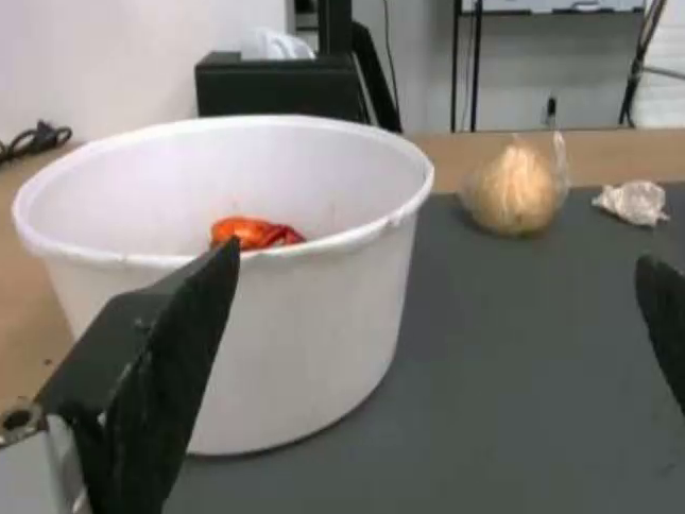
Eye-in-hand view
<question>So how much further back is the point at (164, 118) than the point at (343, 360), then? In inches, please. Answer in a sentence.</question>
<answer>The distance from the camera to the point at (164, 118) minus the distance to the point at (343, 360) comes out to 20.5 inches.</answer>
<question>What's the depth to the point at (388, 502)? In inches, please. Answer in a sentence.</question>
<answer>The distance from the camera to the point at (388, 502) is 9.6 inches.</answer>
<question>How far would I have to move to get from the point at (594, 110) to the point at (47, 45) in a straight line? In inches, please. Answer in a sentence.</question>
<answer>A string stretched from the point at (594, 110) to the point at (47, 45) would measure 122.3 inches.</answer>
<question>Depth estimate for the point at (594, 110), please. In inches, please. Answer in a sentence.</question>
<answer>Measured from the camera, the point at (594, 110) is 121.8 inches away.</answer>
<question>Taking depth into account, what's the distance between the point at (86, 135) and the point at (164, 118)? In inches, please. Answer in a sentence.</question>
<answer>The straight-line distance between the point at (86, 135) and the point at (164, 118) is 4.3 inches.</answer>
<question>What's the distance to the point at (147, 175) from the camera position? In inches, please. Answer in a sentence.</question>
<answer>Relative to the camera, the point at (147, 175) sits at a depth of 15.0 inches.</answer>
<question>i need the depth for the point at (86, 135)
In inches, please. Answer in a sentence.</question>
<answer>Seen from the camera, the point at (86, 135) lies at a depth of 30.9 inches.</answer>
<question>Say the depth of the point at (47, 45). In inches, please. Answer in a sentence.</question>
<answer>From the lens, the point at (47, 45) is about 29.5 inches away.</answer>
